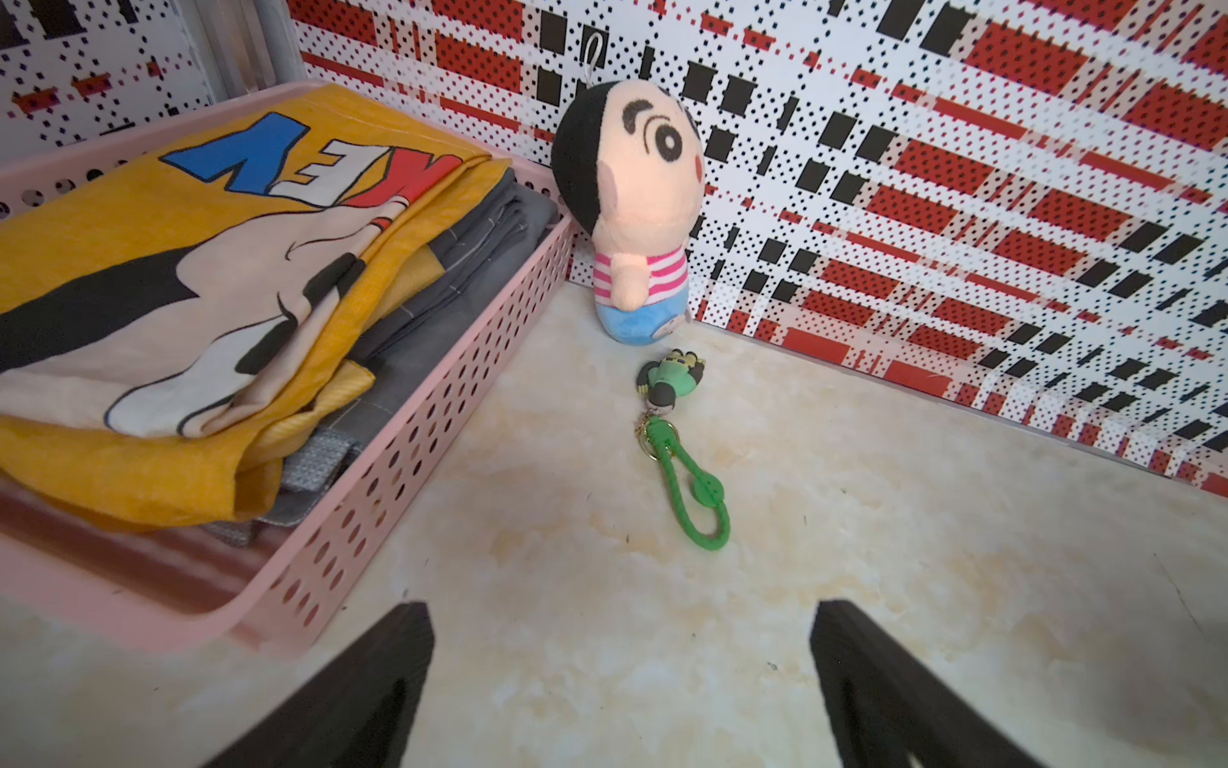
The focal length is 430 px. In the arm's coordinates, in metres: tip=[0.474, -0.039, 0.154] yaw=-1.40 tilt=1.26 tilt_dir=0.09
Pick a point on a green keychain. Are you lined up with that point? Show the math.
Green keychain: pixel (667, 379)
Spot straight below the gripper: (546, 732)
Offset right in the picture ~ 0.066 m
Offset up in the picture ~ 0.198 m
Picture right, in the arm's axes = (cos(yaw), sin(yaw)) = (cos(-1.40), sin(-1.40)) = (0.170, -0.985)
Picture up, in the arm's axes = (-sin(yaw), cos(yaw)) = (0.985, 0.170)
Move = offset right * picture right + offset up * picture up = 0.066 * (0.170, -0.985) + 0.198 * (0.985, 0.170) = (0.206, -0.031) m
New position = tip + move = (0.474, -0.039) + (0.206, -0.031) = (0.680, -0.070) m
Length of the move = sqrt(0.206**2 + (-0.031)**2) = 0.208 m
Lined up (within 0.02 m)? 0.208 >= 0.02, so no
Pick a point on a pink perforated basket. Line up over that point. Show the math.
Pink perforated basket: pixel (198, 580)
Spot straight below the gripper: (546, 732)
Offset right in the picture ~ -0.166 m
Offset up in the picture ~ 0.047 m
Picture right, in the arm's axes = (cos(yaw), sin(yaw)) = (cos(-1.40), sin(-1.40)) = (0.170, -0.985)
Picture up, in the arm's axes = (-sin(yaw), cos(yaw)) = (0.985, 0.170)
Move = offset right * picture right + offset up * picture up = -0.166 * (0.170, -0.985) + 0.047 * (0.985, 0.170) = (0.018, 0.172) m
New position = tip + move = (0.474, -0.039) + (0.018, 0.172) = (0.492, 0.133) m
Length of the move = sqrt(0.018**2 + 0.172**2) = 0.173 m
Lined up already (within 0.02 m)? 0.173 >= 0.02, so no
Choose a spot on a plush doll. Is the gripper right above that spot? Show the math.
Plush doll: pixel (629, 153)
Spot straight below the gripper: (546, 732)
Offset right in the picture ~ 0.005 m
Offset up in the picture ~ 0.239 m
Picture right, in the arm's axes = (cos(yaw), sin(yaw)) = (cos(-1.40), sin(-1.40)) = (0.170, -0.985)
Picture up, in the arm's axes = (-sin(yaw), cos(yaw)) = (0.985, 0.170)
Move = offset right * picture right + offset up * picture up = 0.005 * (0.170, -0.985) + 0.239 * (0.985, 0.170) = (0.236, 0.036) m
New position = tip + move = (0.474, -0.039) + (0.236, 0.036) = (0.710, -0.003) m
Length of the move = sqrt(0.236**2 + 0.036**2) = 0.239 m
Lined up (within 0.02 m)? 0.239 >= 0.02, so no
